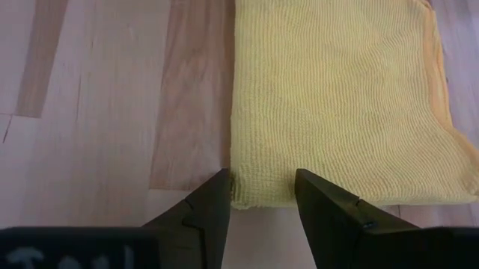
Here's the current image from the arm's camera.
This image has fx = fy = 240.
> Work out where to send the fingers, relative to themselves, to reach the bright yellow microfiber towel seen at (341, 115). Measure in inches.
For the tool tip to get to the bright yellow microfiber towel, move it 1.8 inches right, 0.7 inches up and 1.4 inches forward.
